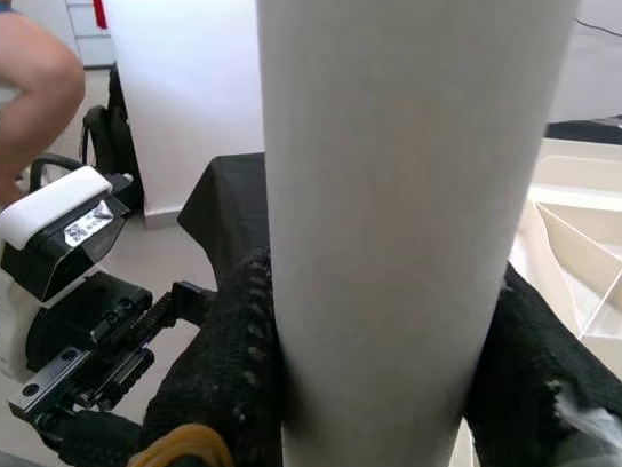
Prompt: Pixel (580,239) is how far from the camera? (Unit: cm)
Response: Maybe 34.9 centimetres.

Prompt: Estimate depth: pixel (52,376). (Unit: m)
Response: 0.182 metres from the camera.

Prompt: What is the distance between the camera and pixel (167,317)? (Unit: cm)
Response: The camera is 23.4 centimetres from pixel (167,317).

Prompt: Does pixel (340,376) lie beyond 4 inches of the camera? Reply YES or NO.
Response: NO

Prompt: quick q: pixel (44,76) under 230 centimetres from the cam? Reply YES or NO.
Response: YES

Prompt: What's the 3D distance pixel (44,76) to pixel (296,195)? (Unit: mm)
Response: My estimate is 1106 millimetres.

